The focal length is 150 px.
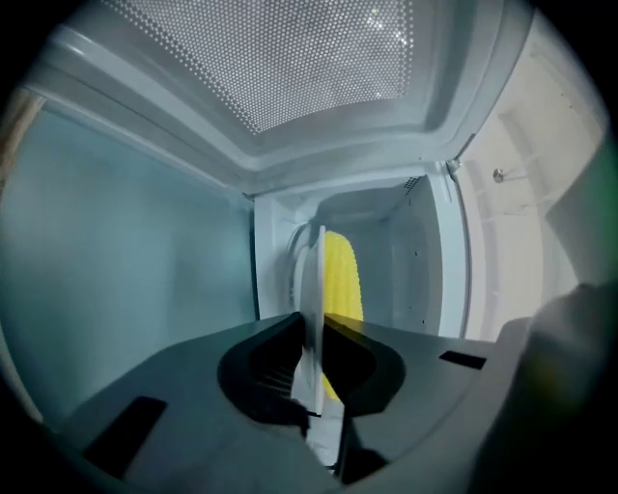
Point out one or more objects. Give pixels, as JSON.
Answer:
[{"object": "corn", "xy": [344, 276]}, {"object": "finely perforated door screen", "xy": [289, 59]}, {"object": "plate", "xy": [311, 270]}, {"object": "microwave", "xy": [406, 260]}]

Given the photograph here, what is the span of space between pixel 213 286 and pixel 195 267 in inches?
1.11

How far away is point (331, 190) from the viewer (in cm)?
16.7

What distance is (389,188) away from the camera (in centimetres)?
15.8

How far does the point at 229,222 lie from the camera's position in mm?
157

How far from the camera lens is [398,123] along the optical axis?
2.99 inches

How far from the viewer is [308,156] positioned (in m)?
0.120

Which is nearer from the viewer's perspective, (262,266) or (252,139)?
(252,139)

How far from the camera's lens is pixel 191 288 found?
0.356 ft

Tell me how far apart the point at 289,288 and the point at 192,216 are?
5.57 inches

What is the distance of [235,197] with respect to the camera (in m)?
0.164

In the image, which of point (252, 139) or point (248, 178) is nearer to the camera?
point (252, 139)

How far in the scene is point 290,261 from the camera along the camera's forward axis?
198 mm

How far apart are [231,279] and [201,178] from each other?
11.4cm

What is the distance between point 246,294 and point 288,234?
0.317ft

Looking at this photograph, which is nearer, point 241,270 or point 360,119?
point 360,119

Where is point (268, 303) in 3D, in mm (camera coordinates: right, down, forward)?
(-47, 71, 165)

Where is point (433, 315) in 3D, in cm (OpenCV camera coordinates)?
(13.7, 7.8, 12.2)
